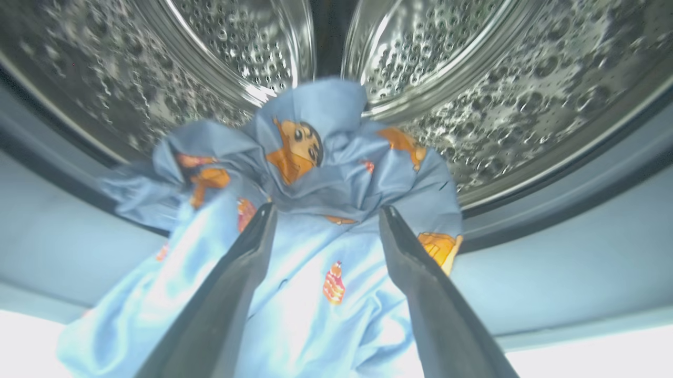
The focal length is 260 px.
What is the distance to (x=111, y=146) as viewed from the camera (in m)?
0.189

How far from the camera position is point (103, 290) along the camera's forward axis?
151 mm

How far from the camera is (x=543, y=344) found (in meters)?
0.169

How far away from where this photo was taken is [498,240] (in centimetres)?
14.3

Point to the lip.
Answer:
(526, 262)

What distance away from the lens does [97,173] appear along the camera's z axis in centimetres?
17.3

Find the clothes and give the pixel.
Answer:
(315, 173)

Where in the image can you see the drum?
[473,79]
